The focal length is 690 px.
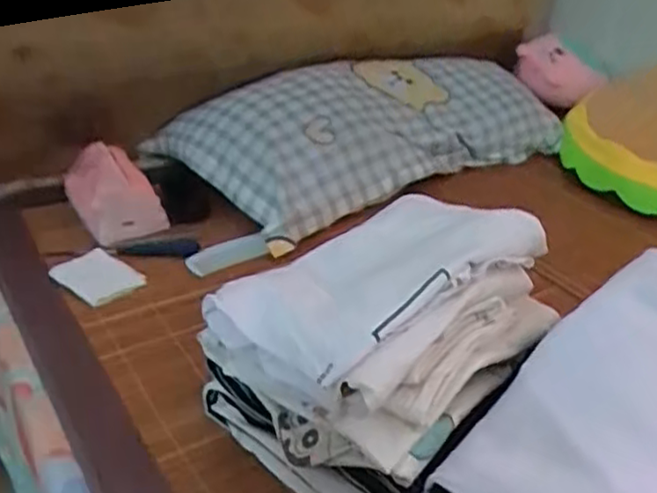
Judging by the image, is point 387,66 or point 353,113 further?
point 387,66

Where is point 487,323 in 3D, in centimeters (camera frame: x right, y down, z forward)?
(13.4, 6.5, 57.3)

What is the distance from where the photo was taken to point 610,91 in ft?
3.694

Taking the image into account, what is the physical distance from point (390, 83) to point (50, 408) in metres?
0.761

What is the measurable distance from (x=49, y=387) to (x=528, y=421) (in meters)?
0.445

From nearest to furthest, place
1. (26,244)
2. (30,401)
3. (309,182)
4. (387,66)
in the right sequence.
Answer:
(30,401) → (26,244) → (309,182) → (387,66)

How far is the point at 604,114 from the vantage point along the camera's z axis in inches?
43.59

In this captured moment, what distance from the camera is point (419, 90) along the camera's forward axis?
118.8 cm

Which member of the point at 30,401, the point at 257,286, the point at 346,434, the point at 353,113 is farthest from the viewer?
the point at 353,113

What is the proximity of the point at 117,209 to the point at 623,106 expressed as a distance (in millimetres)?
794

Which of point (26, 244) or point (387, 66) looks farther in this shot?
point (387, 66)

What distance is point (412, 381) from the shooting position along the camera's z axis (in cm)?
50.9

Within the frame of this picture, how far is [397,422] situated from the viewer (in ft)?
1.651

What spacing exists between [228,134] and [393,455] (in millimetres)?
561

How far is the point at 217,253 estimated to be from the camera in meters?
0.848

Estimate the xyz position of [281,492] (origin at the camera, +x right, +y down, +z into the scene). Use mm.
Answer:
(-38, 201, 565)

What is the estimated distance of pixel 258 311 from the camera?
0.548m

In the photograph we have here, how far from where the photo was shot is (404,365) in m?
0.507

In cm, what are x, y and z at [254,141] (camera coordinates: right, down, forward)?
(-10.0, -14.4, 94.7)

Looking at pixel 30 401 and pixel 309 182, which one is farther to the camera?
pixel 309 182

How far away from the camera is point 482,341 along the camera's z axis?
563 mm

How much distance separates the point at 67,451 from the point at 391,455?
28.8cm

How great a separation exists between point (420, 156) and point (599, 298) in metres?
0.535
